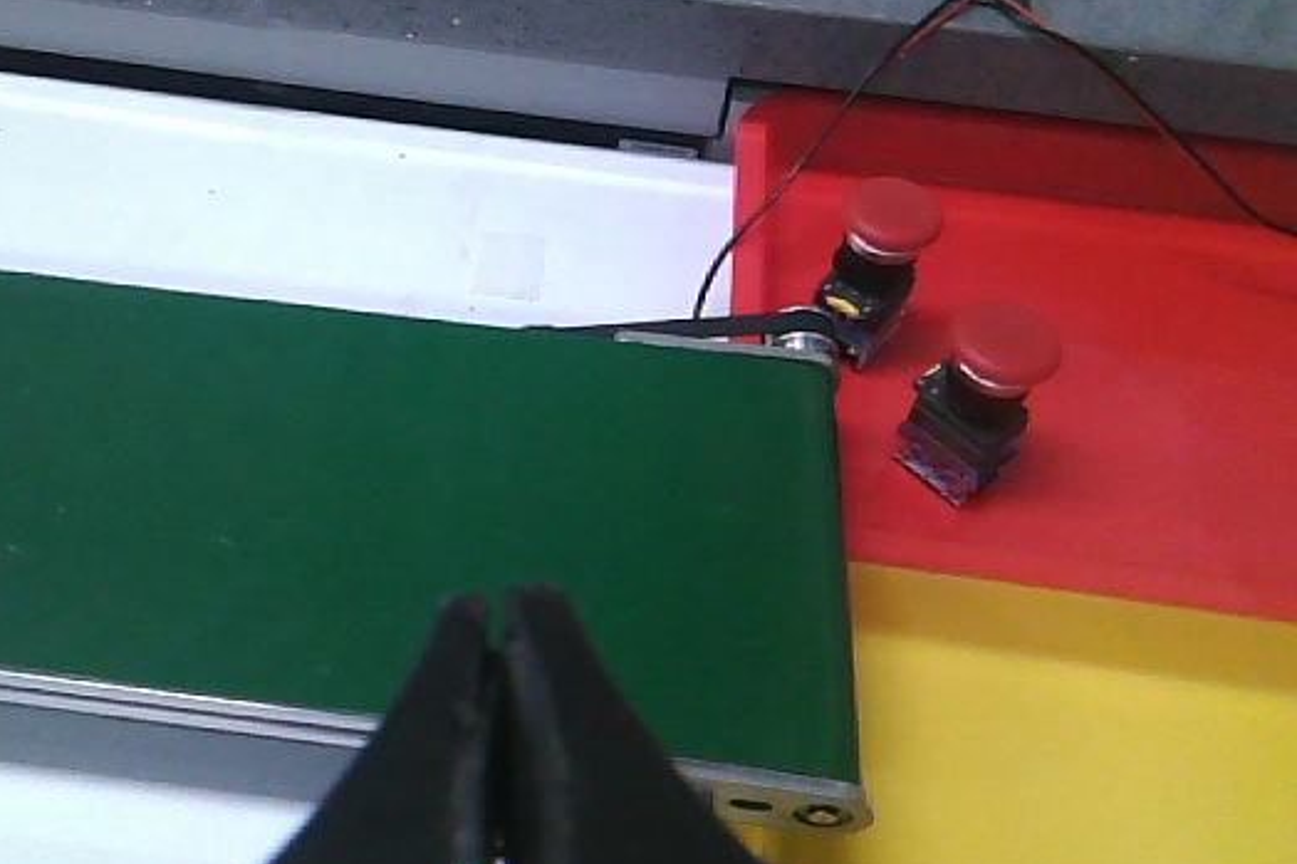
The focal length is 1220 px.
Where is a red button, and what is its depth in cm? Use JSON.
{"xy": [1008, 347], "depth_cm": 42.1}
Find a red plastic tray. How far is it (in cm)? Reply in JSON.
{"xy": [1152, 488], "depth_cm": 47.7}
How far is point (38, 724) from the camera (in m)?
0.408
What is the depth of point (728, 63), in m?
0.547
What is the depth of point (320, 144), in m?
0.598
